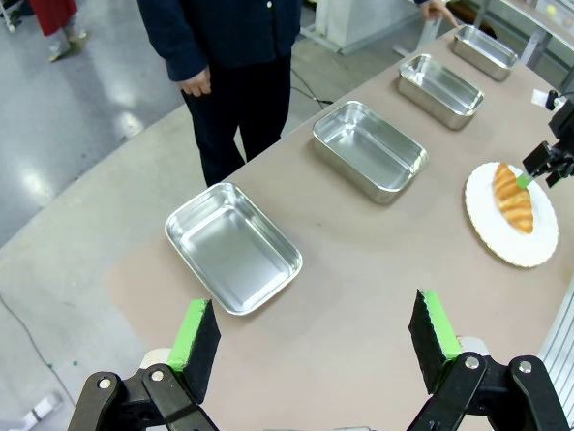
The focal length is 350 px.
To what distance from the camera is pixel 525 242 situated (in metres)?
0.545

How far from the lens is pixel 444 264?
1.738 feet

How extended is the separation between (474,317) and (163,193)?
1477 mm

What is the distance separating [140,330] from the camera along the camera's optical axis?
464mm

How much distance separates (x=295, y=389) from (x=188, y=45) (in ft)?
2.094

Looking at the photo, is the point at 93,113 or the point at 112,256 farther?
the point at 93,113

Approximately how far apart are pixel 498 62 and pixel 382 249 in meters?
0.751

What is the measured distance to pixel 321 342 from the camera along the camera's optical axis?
46.4 cm

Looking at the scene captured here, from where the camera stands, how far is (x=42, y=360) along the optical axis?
1.188 m

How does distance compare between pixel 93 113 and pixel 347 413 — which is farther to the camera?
pixel 93 113

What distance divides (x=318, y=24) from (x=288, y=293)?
2.143m

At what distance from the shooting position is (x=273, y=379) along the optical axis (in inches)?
17.13

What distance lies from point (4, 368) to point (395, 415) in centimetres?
170.1

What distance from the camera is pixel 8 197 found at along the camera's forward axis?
1528 mm

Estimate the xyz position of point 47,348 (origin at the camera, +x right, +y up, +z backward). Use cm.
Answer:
(-106.7, -57.7, -122.1)

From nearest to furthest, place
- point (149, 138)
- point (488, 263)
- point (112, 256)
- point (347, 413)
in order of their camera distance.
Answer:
point (347, 413), point (488, 263), point (112, 256), point (149, 138)

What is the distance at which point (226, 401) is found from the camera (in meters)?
0.416

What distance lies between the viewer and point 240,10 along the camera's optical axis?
0.604 meters

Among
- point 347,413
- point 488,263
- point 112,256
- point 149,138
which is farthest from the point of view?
point 149,138

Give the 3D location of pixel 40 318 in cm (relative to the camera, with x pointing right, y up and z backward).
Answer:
(-113.9, -45.9, -128.0)

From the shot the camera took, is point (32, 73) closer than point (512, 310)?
No

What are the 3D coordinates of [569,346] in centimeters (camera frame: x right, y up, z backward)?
(61.4, -27.6, -54.1)

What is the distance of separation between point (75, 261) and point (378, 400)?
1506 mm
